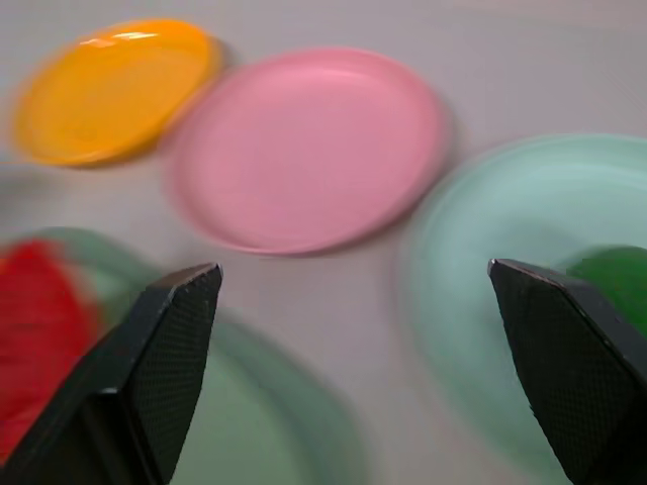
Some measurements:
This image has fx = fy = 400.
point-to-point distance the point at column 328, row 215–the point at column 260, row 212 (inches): 1.9
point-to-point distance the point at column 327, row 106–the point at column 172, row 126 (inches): 5.1
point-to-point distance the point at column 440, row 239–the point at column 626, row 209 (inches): 4.3
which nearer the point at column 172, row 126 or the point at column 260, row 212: point at column 260, row 212
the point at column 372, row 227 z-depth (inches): 9.6
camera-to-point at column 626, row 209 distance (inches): 8.9
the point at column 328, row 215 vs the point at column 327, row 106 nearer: point at column 328, row 215
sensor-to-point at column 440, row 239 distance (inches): 8.8
